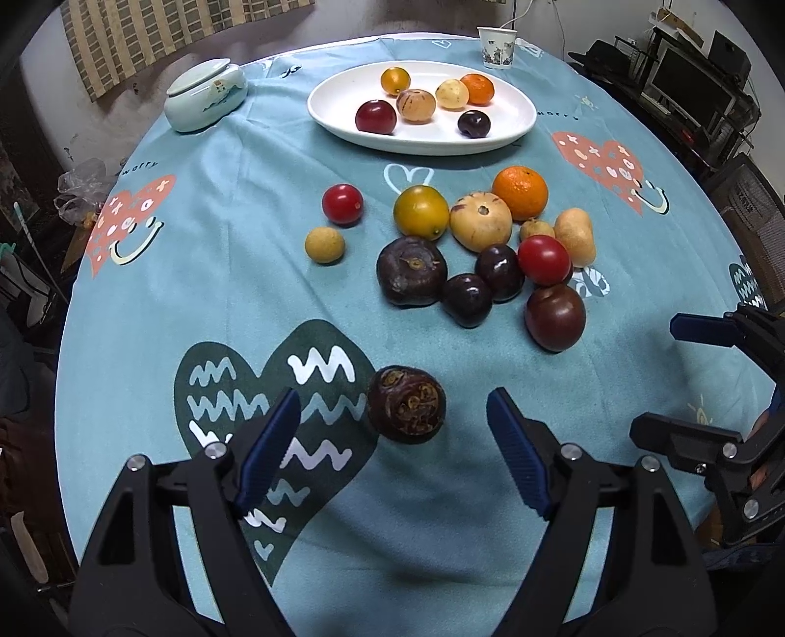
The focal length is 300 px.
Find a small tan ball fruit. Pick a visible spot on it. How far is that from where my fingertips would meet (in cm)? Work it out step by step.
Where the fingertips would meet: pixel (392, 389), depth: about 13.1 cm
Small tan ball fruit: pixel (325, 245), depth: about 18.9 cm
Ahead = object depth - fingertip depth = 18.9 - 13.1 = 5.8 cm
Right of the fingertips: about -4.4 cm
Down from the fingertips: about -7.7 cm
Total distance = sqrt(ahead^2 + right^2 + down^2) = sqrt(5.8^2 + (-4.4)^2 + (-7.7)^2) = 10.6 cm
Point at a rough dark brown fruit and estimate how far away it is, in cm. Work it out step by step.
Pixel: (406, 405)
Edge pixels: (367, 397), (445, 412)
Span in the image = sqrt((445 - 367)^2 + (412 - 397)^2) = 79 px
True span: about 4.0 cm
Distance from the camera = focal length * true span / span in the image = 300 * 4.0 / 79 = 15.2 cm
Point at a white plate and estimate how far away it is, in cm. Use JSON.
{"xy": [339, 115], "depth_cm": 27.9}
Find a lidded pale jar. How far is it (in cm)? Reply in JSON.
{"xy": [204, 96], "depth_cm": 26.8}
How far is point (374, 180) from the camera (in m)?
0.233
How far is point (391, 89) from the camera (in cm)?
29.2
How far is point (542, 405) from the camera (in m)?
0.156
